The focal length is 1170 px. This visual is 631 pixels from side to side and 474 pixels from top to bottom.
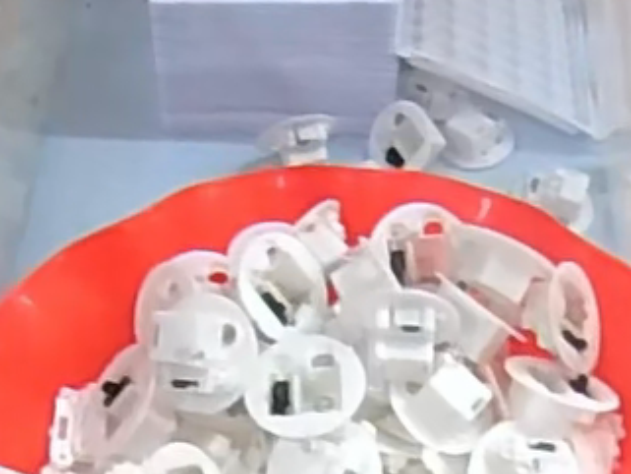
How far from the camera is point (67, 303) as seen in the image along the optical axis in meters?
0.353

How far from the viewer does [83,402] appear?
1.128 feet

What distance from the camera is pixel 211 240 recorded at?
373 millimetres

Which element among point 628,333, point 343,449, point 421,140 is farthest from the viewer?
point 421,140

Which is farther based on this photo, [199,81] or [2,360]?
[199,81]

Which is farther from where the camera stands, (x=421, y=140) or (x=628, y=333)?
(x=421, y=140)

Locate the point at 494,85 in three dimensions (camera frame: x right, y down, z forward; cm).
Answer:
(7.4, -6.2, 48.0)

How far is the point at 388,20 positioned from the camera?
45.3cm

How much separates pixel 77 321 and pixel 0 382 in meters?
0.030

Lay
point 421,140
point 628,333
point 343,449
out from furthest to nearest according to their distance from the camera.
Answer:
point 421,140 > point 628,333 > point 343,449

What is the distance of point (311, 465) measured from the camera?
0.316 meters

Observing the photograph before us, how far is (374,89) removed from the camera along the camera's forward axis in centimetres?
47.6

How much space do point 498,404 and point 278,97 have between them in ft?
0.617

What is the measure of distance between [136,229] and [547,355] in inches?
5.22

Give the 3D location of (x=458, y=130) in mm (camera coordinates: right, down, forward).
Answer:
(59, -44, 481)

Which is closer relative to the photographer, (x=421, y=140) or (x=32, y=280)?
(x=32, y=280)

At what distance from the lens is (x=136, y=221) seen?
36.9cm

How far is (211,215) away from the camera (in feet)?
1.228

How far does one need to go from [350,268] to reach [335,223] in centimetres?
2.7

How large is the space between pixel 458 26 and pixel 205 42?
11.1 cm

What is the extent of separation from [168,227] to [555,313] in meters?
0.124

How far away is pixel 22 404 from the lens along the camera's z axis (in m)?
0.336

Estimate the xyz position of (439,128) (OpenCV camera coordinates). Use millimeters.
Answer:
(51, -44, 476)
